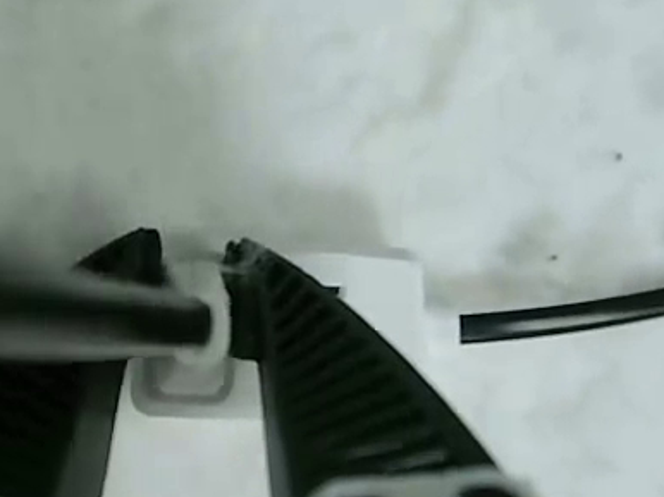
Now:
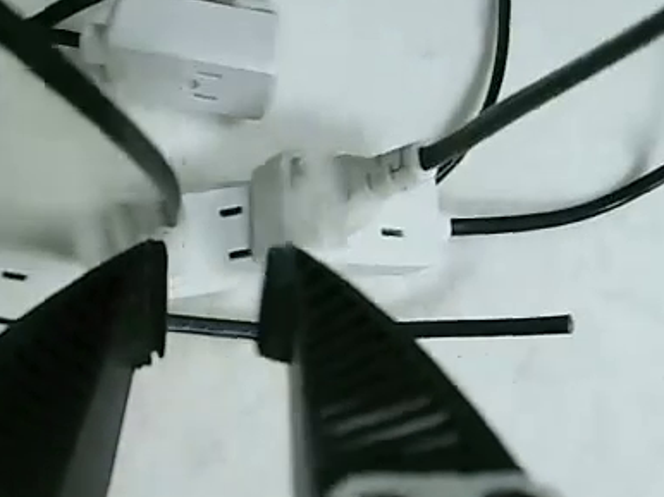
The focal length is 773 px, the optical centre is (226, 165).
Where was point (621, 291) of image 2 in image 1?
out of view
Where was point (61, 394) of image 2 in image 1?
on the gripper
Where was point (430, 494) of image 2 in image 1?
on the gripper
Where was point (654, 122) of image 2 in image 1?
out of view
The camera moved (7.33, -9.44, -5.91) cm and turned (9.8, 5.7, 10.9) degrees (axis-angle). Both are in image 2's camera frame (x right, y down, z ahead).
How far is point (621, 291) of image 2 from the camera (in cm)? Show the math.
Match in image 1: out of view, so can't triangulate
Estimated depth: about 24.5 cm
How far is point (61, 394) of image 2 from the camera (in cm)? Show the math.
Match in image 1: it moves with the camera, so can't triangulate
Estimated depth: about 9.6 cm
